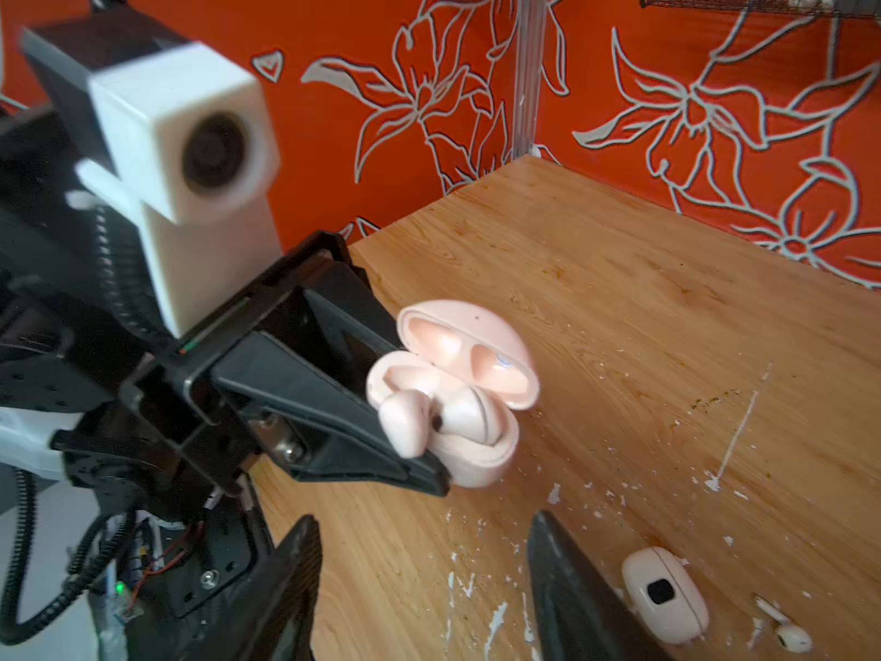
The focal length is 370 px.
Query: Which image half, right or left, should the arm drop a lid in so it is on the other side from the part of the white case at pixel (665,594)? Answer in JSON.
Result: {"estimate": "left"}
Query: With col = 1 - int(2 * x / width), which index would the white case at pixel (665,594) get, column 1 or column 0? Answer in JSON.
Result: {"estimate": "column 0"}
